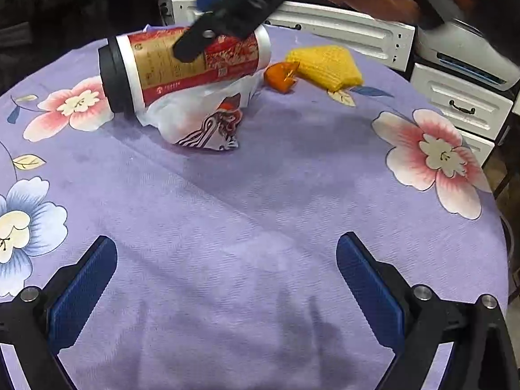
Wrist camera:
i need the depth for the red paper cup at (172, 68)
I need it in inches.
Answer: around 9.7 inches
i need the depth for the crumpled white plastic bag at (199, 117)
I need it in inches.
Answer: around 9.5 inches
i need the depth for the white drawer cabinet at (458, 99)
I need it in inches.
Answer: around 24.9 inches
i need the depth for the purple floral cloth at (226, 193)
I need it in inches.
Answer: around 8.4 inches
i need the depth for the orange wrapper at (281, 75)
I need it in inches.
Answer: around 12.1 inches
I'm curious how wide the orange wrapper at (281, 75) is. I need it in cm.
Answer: around 3.8 centimetres
